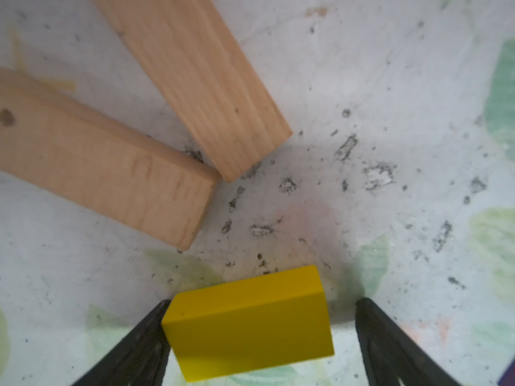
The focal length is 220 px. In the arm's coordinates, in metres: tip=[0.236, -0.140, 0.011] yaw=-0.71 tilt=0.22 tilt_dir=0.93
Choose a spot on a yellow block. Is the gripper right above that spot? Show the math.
Yellow block: pixel (248, 325)
Where the gripper would land: (265, 315)
Gap right in the picture ≈ -0.007 m
Gap up in the picture ≈ 0.008 m (measured parallel to the ground, though from here the point appears below the landing spot)
Picture right, in the arm's axes = (cos(yaw), sin(yaw)) = (cos(-0.71), sin(-0.71)) = (0.758, -0.652)
Picture up, in the arm's axes = (-sin(yaw), cos(yaw)) = (0.652, 0.758)
Move = gap right * picture right + gap up * picture up = -0.007 * (0.758, -0.652) + 0.008 * (0.652, 0.758) = (0.000, 0.011) m
Target = tip + move = (0.236, -0.140) + (0.000, 0.011) = (0.236, -0.129) m
Length of the move = sqrt(0.000^2 + 0.011^2) = 0.011 m
Lined up (within 0.02 m)? 0.011 < 0.02, so yes
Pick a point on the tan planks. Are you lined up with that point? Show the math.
Tan planks: pixel (80, 152)
Where the gripper would land: (265, 315)
Gap right in the picture ≈ -0.054 m
Gap up in the picture ≈ 0.066 m
Picture right, in the arm's axes = (cos(yaw), sin(yaw)) = (cos(-0.71), sin(-0.71)) = (0.758, -0.652)
Picture up, in the arm's axes = (-sin(yaw), cos(yaw)) = (0.652, 0.758)
Move = gap right * picture right + gap up * picture up = -0.054 * (0.758, -0.652) + 0.066 * (0.652, 0.758) = (0.002, 0.085) m
Target = tip + move = (0.236, -0.140) + (0.002, 0.085) = (0.238, -0.055) m
Length of the move = sqrt(0.002^2 + 0.085^2) = 0.085 m
Lined up (within 0.02 m)? 0.085 >= 0.02, so no
